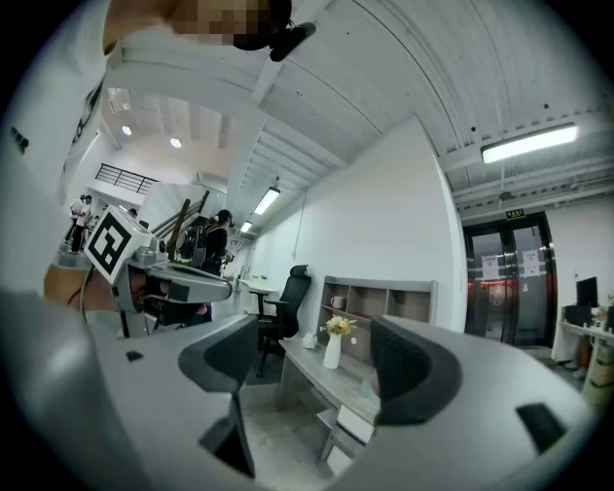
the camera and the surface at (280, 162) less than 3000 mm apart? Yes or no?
Yes.
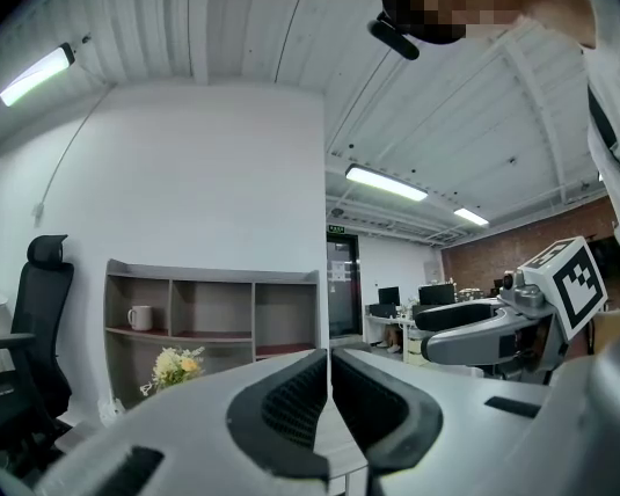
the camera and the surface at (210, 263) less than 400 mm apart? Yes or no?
No.
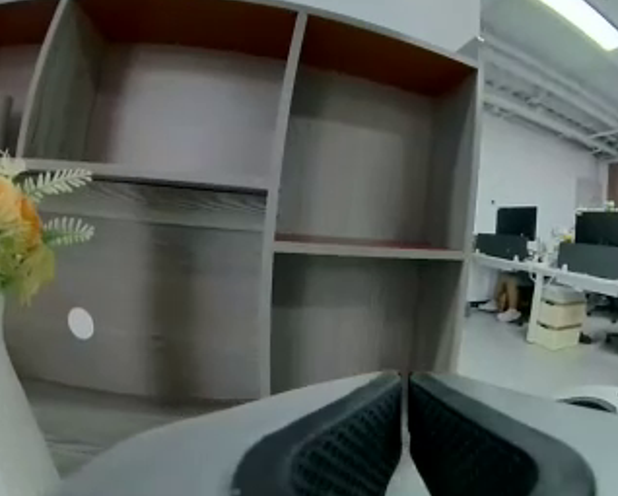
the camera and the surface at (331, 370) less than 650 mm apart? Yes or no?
Yes.
